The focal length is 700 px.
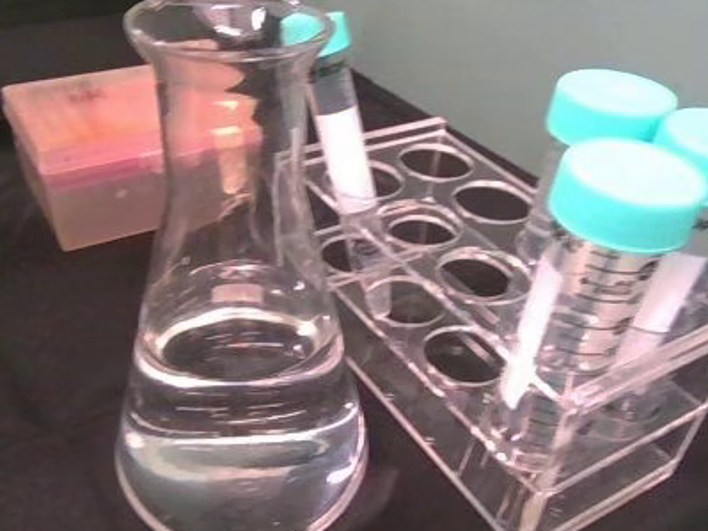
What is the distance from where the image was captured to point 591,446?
21.1 cm

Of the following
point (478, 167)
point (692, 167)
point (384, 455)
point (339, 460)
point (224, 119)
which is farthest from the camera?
point (478, 167)

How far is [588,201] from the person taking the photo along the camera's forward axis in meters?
0.17

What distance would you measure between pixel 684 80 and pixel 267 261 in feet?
1.88

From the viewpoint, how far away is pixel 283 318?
0.606ft

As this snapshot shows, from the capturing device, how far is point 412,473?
0.24 m

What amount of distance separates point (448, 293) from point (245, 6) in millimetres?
104

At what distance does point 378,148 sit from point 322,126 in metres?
0.04

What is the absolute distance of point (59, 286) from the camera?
31.3cm

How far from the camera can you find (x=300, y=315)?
7.40 inches

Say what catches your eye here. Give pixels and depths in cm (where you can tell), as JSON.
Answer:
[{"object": "low clear tube rack", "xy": [593, 455]}, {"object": "conical flask", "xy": [242, 418], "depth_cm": 19.0}]

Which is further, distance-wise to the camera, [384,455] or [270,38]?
[384,455]

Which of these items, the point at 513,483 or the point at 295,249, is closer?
the point at 295,249

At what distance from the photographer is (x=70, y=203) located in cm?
32.7

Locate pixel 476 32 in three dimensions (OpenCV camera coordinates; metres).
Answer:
(0.134, -0.256, 0.809)

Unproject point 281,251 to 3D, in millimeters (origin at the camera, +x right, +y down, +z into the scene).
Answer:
(-18, -3, 175)

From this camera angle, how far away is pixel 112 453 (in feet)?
0.78

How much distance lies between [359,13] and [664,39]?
1.467 ft
